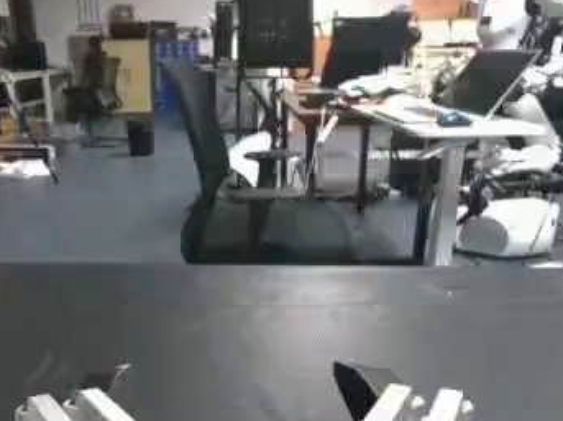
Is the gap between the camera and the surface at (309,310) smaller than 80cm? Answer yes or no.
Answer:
yes
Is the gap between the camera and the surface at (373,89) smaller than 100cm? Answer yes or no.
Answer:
no
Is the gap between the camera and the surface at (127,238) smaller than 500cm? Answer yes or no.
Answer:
yes
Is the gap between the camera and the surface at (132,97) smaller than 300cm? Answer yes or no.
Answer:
no
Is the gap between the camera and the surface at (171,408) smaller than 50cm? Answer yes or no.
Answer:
yes
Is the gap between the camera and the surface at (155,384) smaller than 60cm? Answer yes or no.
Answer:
yes
